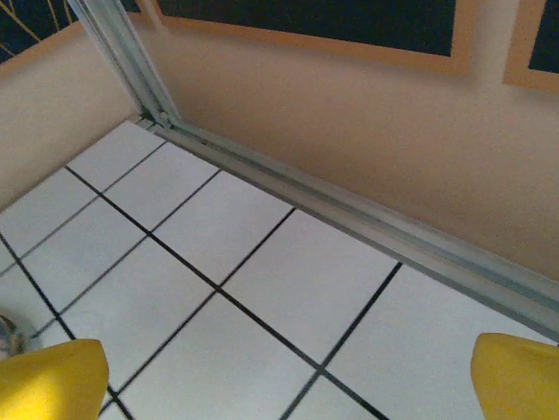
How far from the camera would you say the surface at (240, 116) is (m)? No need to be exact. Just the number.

0.42

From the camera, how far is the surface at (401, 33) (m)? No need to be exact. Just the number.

0.24

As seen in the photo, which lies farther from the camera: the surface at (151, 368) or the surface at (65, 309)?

surface at (65, 309)

